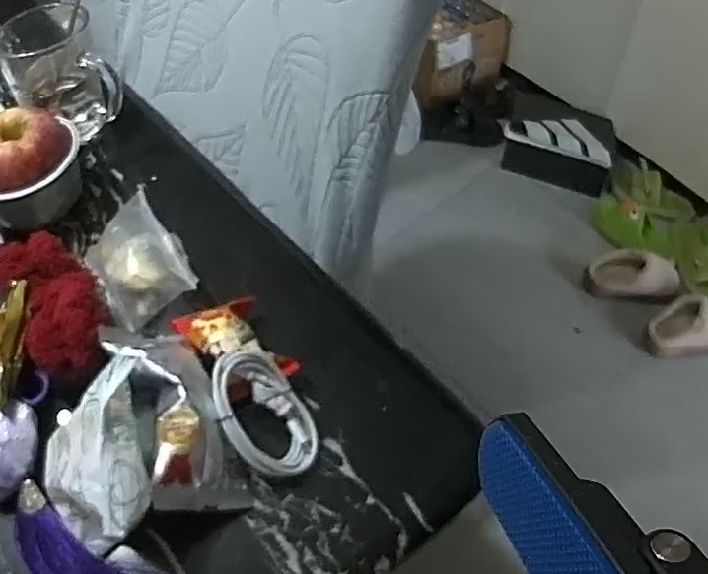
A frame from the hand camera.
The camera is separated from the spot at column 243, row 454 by 12 inches.
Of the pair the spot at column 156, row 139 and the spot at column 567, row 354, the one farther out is the spot at column 567, row 354.
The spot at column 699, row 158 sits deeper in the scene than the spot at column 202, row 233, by 38 inches.
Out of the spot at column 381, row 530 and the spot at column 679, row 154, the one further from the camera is the spot at column 679, row 154.
